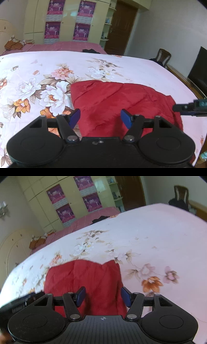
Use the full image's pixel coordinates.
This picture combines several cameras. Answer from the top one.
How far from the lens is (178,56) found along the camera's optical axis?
1523mm

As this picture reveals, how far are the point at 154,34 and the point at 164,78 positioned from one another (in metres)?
2.205

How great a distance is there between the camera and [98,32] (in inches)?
83.77

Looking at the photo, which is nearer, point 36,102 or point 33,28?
point 36,102

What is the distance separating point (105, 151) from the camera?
0.049 meters

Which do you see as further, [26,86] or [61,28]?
[61,28]

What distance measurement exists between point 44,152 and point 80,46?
5.411ft

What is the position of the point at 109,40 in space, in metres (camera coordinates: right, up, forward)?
(0.228, 1.470, 2.724)

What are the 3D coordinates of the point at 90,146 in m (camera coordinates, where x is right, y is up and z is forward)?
(-0.007, -0.037, 0.054)

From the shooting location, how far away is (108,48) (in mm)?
2915

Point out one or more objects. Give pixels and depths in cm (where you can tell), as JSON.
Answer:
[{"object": "red garment", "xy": [116, 98]}, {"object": "bed", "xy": [39, 60], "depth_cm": 38.7}]

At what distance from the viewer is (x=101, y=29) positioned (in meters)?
2.100

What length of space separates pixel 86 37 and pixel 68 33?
1.510 feet

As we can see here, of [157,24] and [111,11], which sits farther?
[111,11]

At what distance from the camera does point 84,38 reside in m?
2.115

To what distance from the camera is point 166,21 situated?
156.0 cm

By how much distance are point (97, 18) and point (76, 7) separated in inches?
22.74

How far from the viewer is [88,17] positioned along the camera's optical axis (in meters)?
1.782
